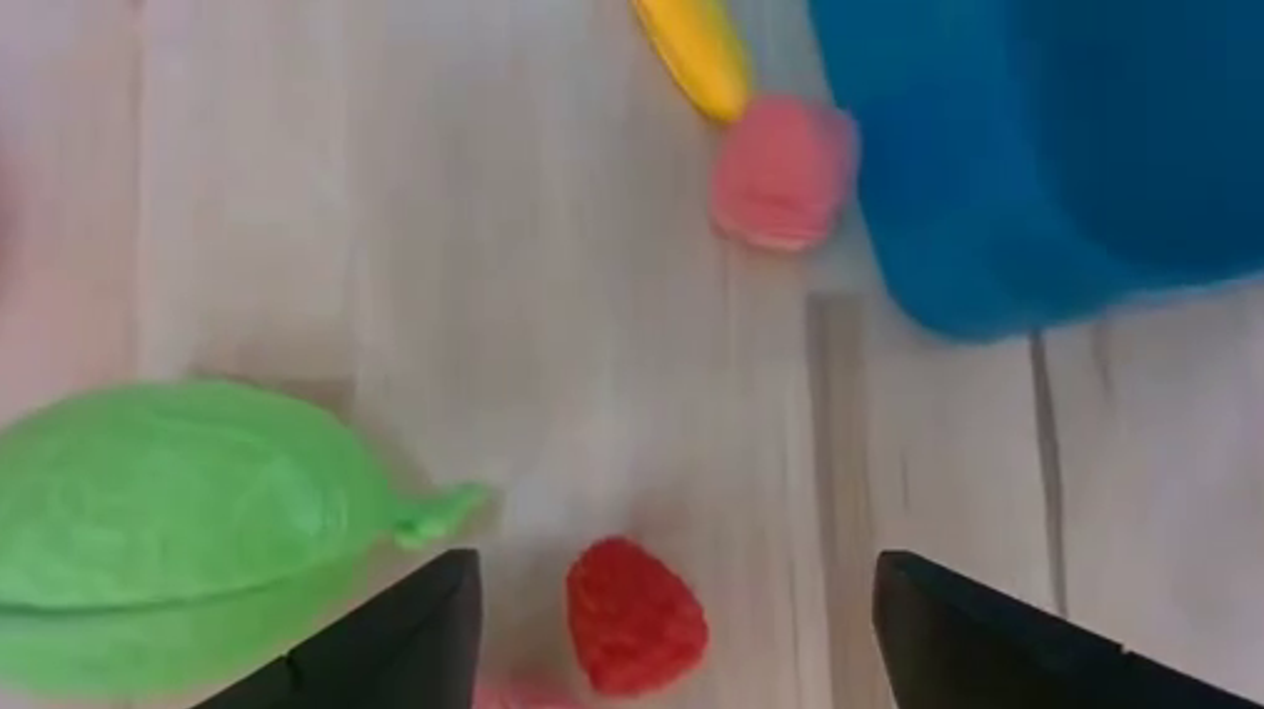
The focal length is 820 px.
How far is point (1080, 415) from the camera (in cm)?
15.7
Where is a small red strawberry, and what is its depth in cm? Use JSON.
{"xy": [633, 615], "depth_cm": 13.7}
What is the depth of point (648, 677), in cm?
13.8
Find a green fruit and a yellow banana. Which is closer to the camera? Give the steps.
Green fruit: pixel (156, 530), depth ≈ 10.9 cm
Yellow banana: pixel (695, 53), depth ≈ 15.4 cm
Compare the depths: 10.9 < 15.4
Answer: green fruit
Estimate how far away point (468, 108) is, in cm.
16.3
